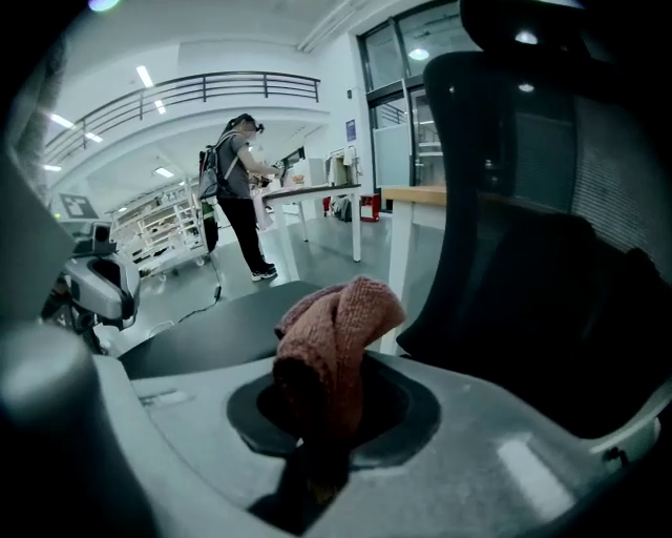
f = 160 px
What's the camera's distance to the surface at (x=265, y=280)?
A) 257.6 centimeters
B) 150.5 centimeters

B

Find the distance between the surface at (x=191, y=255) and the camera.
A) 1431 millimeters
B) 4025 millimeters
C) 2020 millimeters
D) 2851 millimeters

C

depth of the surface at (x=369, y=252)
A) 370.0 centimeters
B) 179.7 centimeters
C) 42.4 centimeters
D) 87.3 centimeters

B

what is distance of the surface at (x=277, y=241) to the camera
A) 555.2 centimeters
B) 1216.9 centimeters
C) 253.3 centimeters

C

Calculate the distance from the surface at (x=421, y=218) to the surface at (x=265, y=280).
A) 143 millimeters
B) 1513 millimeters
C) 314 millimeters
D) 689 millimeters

B

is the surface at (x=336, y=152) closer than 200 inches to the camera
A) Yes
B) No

A

